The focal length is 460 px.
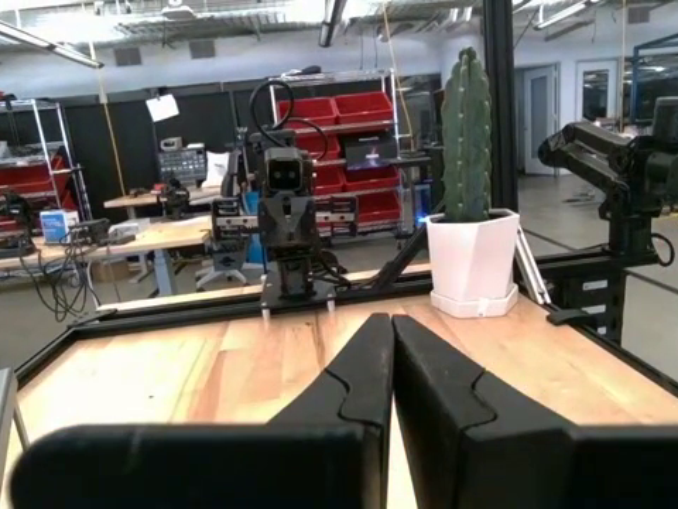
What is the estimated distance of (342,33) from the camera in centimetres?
502.2

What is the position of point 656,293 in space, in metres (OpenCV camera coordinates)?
(1.965, 0.241, 2.756)

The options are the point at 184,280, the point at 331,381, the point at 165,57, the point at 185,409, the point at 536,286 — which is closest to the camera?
the point at 331,381

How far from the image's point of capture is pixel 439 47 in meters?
5.02

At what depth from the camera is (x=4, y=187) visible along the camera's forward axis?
14.675 feet

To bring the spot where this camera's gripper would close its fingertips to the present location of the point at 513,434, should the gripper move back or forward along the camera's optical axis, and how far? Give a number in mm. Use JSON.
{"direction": "back", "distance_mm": 55}

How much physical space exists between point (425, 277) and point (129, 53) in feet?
16.92

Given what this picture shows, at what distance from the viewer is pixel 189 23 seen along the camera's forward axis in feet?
15.61

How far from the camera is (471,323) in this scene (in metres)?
0.64

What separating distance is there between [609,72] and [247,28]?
399.0 cm

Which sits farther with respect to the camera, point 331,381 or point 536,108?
point 536,108

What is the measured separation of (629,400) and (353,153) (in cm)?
420.6

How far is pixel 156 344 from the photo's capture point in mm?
699

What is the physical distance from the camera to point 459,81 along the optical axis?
62.0 centimetres

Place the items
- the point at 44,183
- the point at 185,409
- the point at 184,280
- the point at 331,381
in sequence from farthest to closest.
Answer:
the point at 44,183 → the point at 184,280 → the point at 185,409 → the point at 331,381

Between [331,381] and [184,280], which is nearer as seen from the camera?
[331,381]

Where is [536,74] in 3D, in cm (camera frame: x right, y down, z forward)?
(223.2, -203.8, 510.9)

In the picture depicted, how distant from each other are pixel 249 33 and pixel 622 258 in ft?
16.38

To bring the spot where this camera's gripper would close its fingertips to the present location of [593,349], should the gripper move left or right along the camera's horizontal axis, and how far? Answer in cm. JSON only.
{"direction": "right", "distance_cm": 29.1}

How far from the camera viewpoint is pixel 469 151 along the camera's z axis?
0.64 metres

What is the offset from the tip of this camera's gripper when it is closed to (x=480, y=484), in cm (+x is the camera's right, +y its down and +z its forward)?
(0.3, 0.6, -5.8)

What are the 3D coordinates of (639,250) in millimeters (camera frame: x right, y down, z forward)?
(536, -6, 796)

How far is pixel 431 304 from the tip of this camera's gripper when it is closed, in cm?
64.3

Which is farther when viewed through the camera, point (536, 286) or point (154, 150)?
point (154, 150)

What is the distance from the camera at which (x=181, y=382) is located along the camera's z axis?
0.57m

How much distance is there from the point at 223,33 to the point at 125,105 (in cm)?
128.4

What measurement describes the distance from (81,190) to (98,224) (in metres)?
2.94
